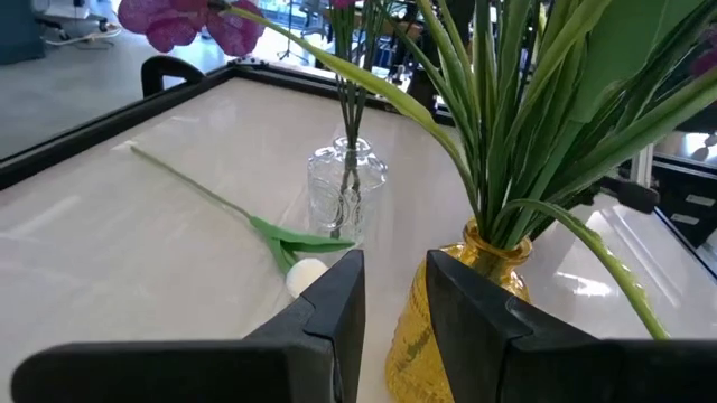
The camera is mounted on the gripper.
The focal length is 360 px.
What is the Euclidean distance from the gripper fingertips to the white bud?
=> about 16.8 centimetres
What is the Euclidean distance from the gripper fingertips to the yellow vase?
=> about 13.9 centimetres
